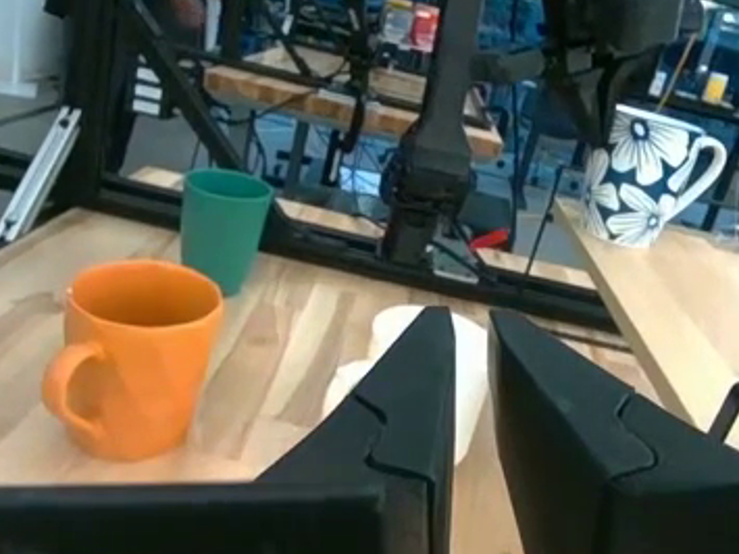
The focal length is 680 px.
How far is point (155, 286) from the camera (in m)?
0.43
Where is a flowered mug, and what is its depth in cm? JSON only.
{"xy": [640, 171], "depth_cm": 53.4}
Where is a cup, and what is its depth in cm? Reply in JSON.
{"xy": [125, 371], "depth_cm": 37.0}
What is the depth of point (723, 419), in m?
0.28
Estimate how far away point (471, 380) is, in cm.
44.3
